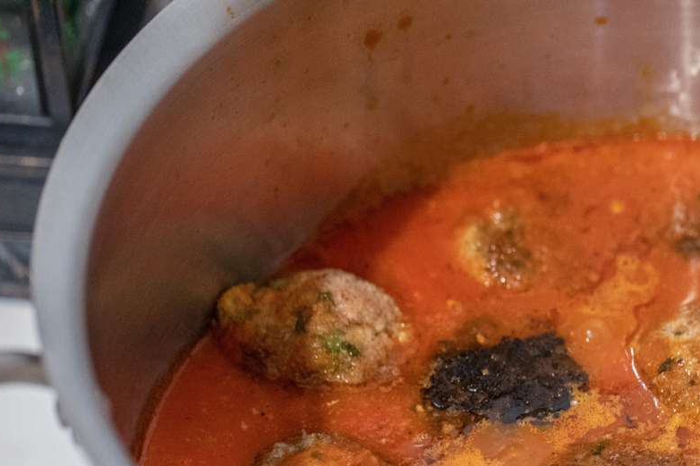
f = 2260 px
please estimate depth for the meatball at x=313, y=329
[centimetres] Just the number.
60.9
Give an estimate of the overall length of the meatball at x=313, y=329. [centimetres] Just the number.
5.3
